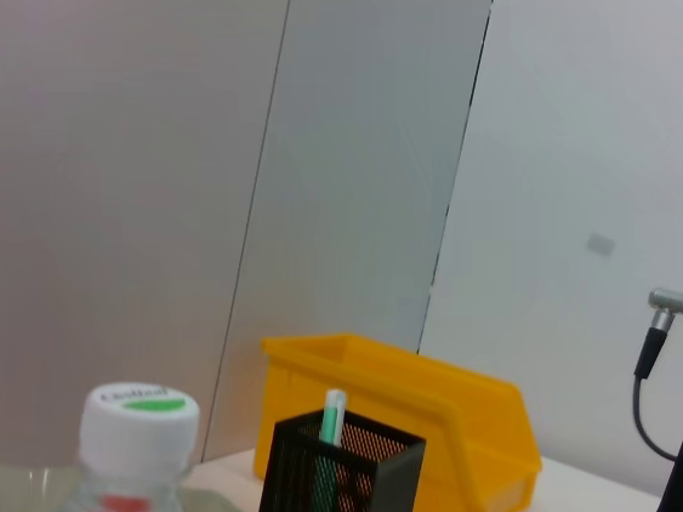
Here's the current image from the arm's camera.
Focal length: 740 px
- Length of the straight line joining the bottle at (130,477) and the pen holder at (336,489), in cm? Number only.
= 24.0
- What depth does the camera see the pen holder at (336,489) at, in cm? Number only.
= 42.4
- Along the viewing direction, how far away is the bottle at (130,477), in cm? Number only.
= 20.2
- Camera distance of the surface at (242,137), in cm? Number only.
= 61.1
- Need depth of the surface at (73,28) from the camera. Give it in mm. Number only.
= 461
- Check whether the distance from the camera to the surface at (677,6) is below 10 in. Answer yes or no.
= No
